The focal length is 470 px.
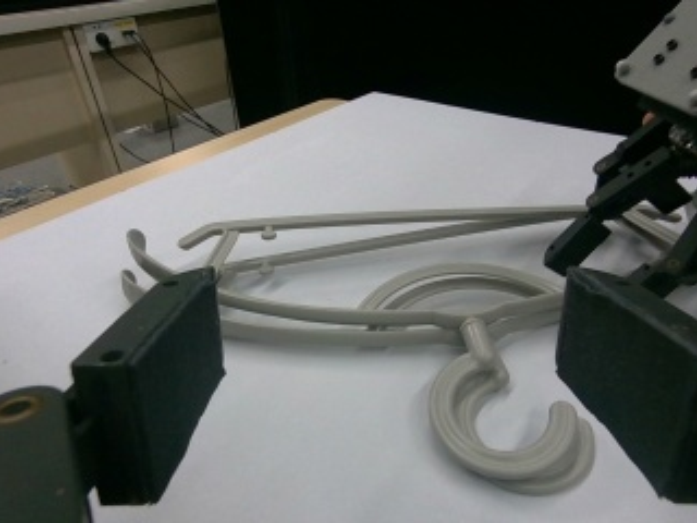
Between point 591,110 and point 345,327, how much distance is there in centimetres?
88.7

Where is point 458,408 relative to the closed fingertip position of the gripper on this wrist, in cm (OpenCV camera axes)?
(4.2, 6.4, 11.4)

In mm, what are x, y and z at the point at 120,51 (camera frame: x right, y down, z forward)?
(-709, -656, 1463)

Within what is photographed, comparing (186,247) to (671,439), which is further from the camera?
(186,247)

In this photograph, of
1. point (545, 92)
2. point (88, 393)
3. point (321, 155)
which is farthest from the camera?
point (545, 92)

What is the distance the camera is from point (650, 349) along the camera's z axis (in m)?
0.074

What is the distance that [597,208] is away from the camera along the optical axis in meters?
0.274

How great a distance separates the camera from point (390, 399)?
9.42 inches

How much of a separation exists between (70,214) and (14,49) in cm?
122.1

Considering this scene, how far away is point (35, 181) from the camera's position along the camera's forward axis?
6.343ft

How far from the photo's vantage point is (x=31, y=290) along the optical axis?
0.331 meters

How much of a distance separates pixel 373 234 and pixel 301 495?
0.701ft

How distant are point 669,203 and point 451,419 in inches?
7.71

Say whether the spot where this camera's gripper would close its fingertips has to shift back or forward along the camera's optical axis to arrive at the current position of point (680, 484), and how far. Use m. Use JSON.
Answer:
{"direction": "back", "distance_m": 0.043}

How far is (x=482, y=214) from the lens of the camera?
33.2 cm

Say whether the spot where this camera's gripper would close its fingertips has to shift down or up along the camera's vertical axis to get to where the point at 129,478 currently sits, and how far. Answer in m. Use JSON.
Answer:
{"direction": "down", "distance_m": 0.026}

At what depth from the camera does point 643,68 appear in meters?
0.221

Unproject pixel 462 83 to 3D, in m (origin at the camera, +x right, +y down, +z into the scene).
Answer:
(0.268, -0.416, 1.100)

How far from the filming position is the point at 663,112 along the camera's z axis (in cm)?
22.3

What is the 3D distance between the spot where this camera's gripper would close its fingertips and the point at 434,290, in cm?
18.4

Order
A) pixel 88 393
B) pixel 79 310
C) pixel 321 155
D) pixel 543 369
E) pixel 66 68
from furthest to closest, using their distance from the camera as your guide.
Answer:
1. pixel 66 68
2. pixel 321 155
3. pixel 79 310
4. pixel 543 369
5. pixel 88 393

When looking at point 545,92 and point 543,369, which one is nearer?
point 543,369

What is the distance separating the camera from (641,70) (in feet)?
0.725

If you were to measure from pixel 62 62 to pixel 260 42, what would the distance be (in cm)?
58.4

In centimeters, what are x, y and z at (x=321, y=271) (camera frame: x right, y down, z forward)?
(-1.9, 0.7, 33.4)

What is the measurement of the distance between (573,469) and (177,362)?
189 millimetres

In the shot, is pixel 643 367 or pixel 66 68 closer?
pixel 643 367
